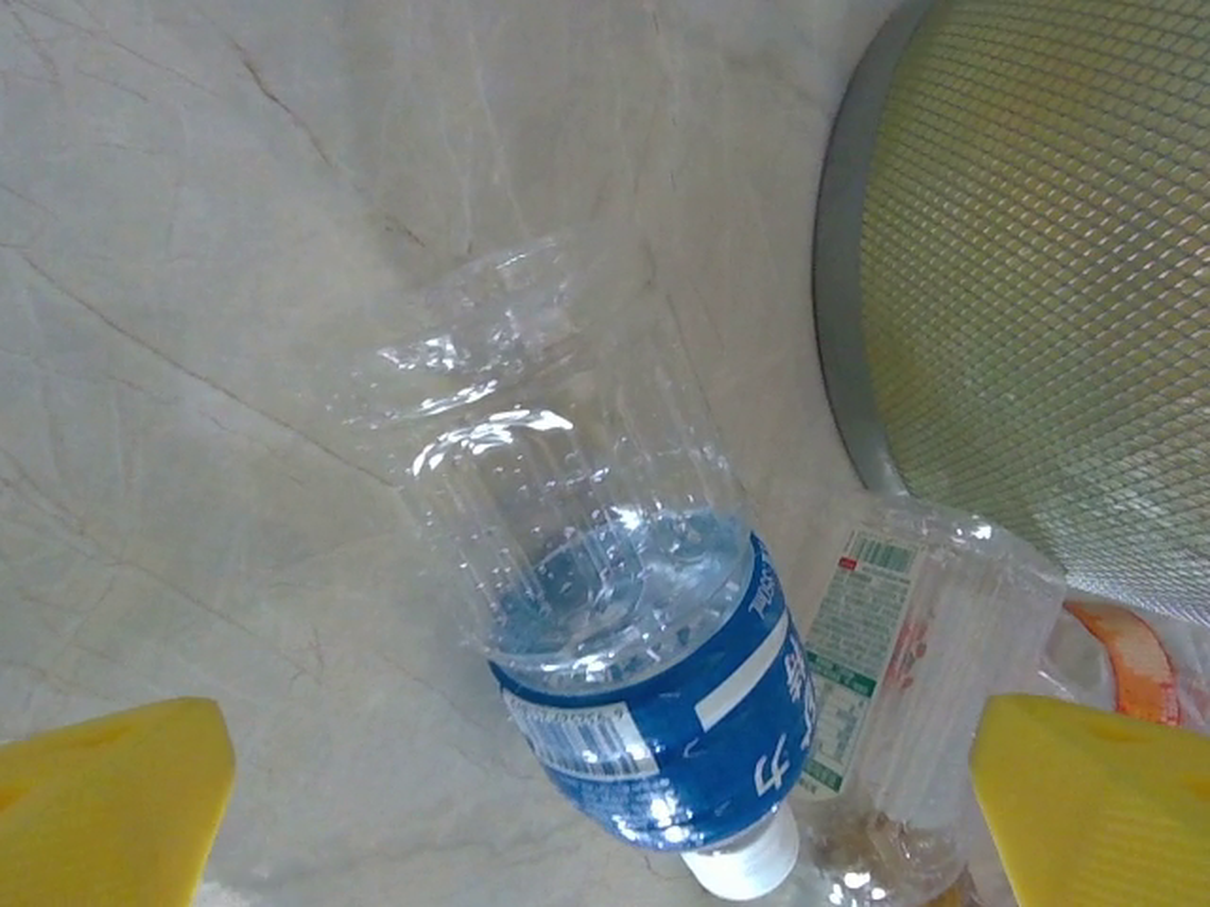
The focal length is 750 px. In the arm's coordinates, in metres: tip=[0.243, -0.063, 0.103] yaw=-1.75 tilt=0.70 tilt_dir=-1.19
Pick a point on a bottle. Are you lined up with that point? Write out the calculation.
Bottle: pixel (573, 490)
Going straight down, the gripper lands at: (369, 586)
Gap right in the picture ≈ 0.036 m
Gap up in the picture ≈ 0.021 m
Picture right, in the arm's axes = (cos(yaw), sin(yaw)) = (cos(-1.75), sin(-1.75)) = (-0.178, -0.984)
Picture up, in the arm's axes = (-sin(yaw), cos(yaw)) = (0.984, -0.178)
Move = gap right × picture right + gap up × picture up = 0.036 × (-0.178, -0.984) + 0.021 × (0.984, -0.178) = (0.014, -0.039) m
New position = tip + move = (0.243, -0.063) + (0.014, -0.039) = (0.257, -0.102) m
Distance to move = √(0.014² + (-0.039)²) = 0.041 m
Lined up (within 0.02 m)? 0.041 ≥ 0.02, so no
